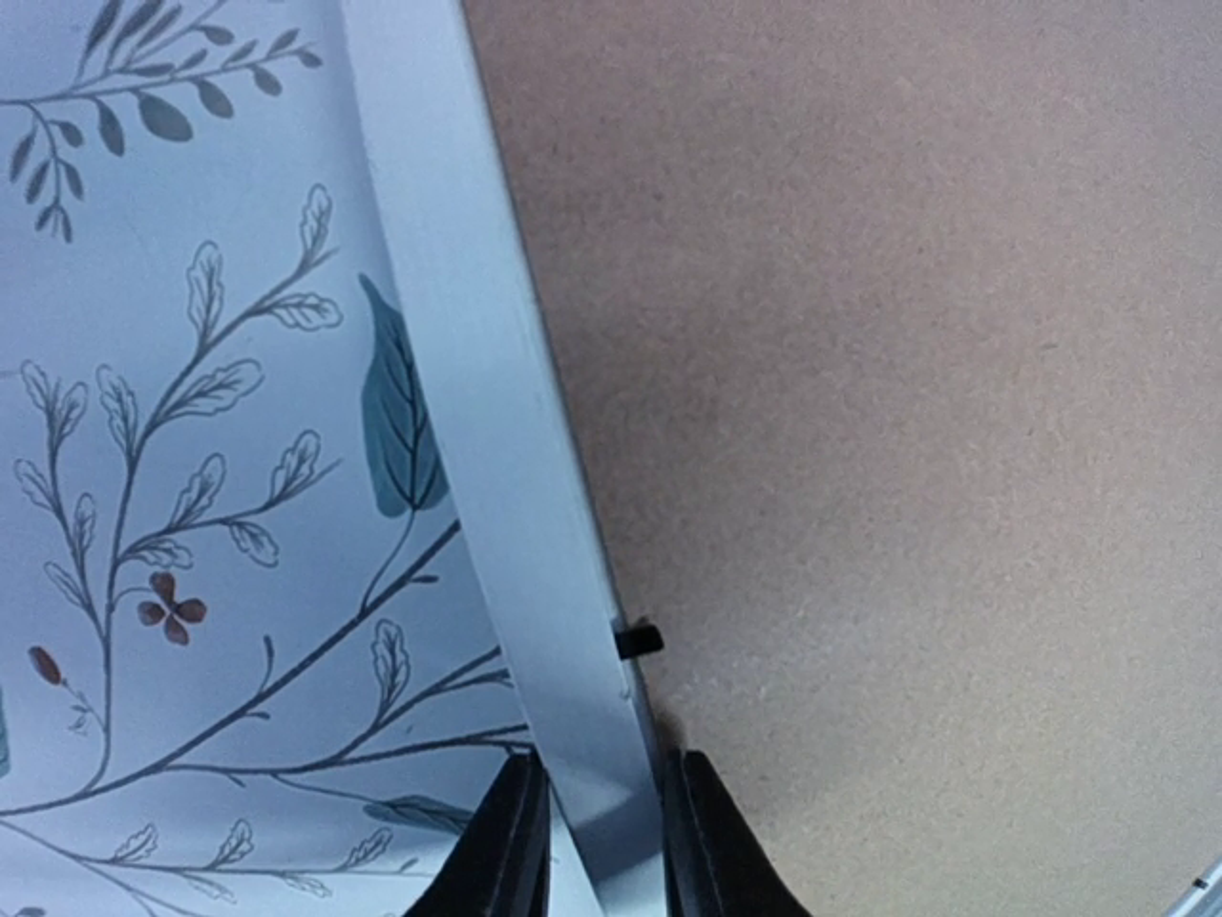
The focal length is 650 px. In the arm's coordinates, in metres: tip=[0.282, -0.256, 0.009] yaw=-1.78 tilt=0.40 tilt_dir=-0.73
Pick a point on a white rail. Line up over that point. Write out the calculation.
White rail: at (480, 423)
Where the gripper would land: (607, 779)
Gap right in the image ≈ -0.017 m
Gap up in the image ≈ 0.057 m
Image right, in the arm's axes = (cos(yaw), sin(yaw)) = (cos(-1.78), sin(-1.78)) = (-0.208, -0.978)
Image up, in the arm's axes = (-sin(yaw), cos(yaw)) = (0.978, -0.208)
Move = gap right * image right + gap up * image up = -0.017 * (-0.208, -0.978) + 0.057 * (0.978, -0.208) = (0.059, 0.005) m
Goal = tip + move = (0.282, -0.256) + (0.059, 0.005) = (0.341, -0.251) m
Distance to move = sqrt(0.059^2 + 0.005^2) = 0.059 m
Already lined up (within 0.02 m)? 0.059 >= 0.02, so no
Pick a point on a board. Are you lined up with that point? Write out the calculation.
Board: at (898, 383)
Where the gripper would land: (607, 779)
Gap right in the image ≈ 0.048 m
Gap up in the image ≈ 0.062 m
Image right, in the arm's axes = (cos(yaw), sin(yaw)) = (cos(-1.78), sin(-1.78)) = (-0.208, -0.978)
Image up, in the arm's axes = (-sin(yaw), cos(yaw)) = (0.978, -0.208)
Move = gap right * image right + gap up * image up = 0.048 * (-0.208, -0.978) + 0.062 * (0.978, -0.208) = (0.051, -0.060) m
Goal = tip + move = (0.282, -0.256) + (0.051, -0.060) = (0.333, -0.316) m
Distance to move = sqrt(0.051^2 + (-0.060)^2) = 0.079 m
Lined up (within 0.02 m)? 0.079 >= 0.02, so no
